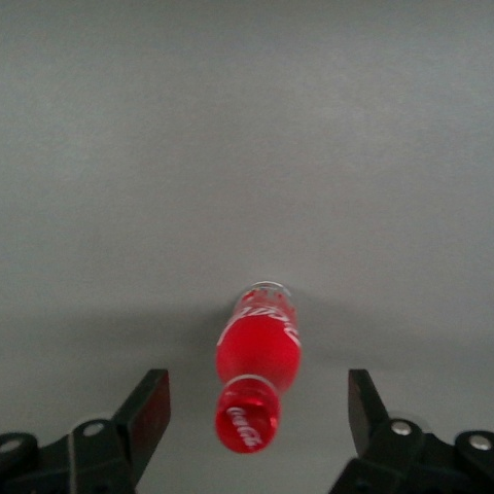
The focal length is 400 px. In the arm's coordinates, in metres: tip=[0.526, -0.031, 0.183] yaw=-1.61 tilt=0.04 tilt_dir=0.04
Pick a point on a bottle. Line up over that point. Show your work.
Bottle: pixel (258, 347)
Spot straight below the gripper: (262, 333)
Gap right in the image ≈ -0.001 m
Gap up in the image ≈ -0.004 m
Image right, in the arm's axes = (cos(yaw), sin(yaw)) = (cos(-1.61), sin(-1.61)) = (-0.039, -0.999)
Image up, in the arm's axes = (-sin(yaw), cos(yaw)) = (0.999, -0.039)
Move = gap right × image right + gap up × image up = -0.001 × (-0.039, -0.999) + (-0.004) × (0.999, -0.039) = (-0.004, 0.001) m
New position = tip + move = (0.526, -0.031) + (-0.004, 0.001) = (0.522, -0.030) m
Length of the move = √((-0.004)² + 0.001²) = 0.004 m
Already lined up (within 0.02 m)? 0.004 < 0.02, so yes
